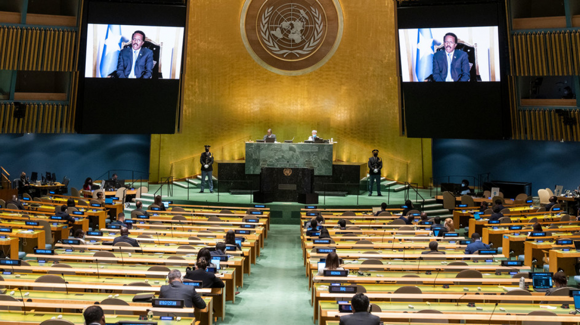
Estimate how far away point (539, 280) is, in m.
8.141
